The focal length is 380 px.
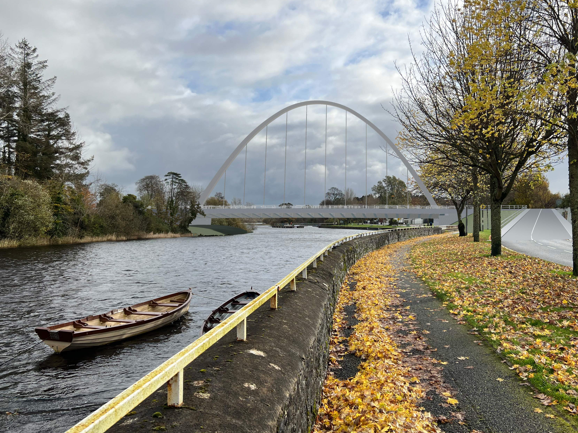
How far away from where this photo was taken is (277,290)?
4811 mm

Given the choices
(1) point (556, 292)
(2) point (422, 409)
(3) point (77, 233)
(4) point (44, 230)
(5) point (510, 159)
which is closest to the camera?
(2) point (422, 409)

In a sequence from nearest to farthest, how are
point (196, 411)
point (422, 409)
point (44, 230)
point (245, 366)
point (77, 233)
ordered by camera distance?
point (196, 411) → point (245, 366) → point (422, 409) → point (44, 230) → point (77, 233)

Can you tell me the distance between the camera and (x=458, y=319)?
25.7 ft

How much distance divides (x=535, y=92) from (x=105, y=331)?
1174 cm

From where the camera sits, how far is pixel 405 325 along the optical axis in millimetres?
7701

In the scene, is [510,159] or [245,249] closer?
[510,159]

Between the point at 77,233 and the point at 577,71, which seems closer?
the point at 577,71

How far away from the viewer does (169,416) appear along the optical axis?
2.28 m

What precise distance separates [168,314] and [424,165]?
2230 cm

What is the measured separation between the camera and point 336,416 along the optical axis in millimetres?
4428

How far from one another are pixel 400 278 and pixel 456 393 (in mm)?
8567

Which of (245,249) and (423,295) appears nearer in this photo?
(423,295)

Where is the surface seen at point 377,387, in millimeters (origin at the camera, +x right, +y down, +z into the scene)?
(1110, 2146, 4818)

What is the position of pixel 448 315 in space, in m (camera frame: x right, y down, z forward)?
(3.47, 2.16, 8.23)

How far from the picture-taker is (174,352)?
991 centimetres

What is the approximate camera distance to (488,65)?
41.3 ft

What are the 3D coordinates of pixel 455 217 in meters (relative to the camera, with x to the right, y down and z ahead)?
(26.42, 0.13, 59.85)

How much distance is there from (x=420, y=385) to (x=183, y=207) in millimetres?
67451

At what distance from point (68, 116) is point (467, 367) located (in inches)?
2007

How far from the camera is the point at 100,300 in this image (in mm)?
15563

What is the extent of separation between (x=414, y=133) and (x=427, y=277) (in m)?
6.28

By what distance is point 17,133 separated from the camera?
4141 centimetres
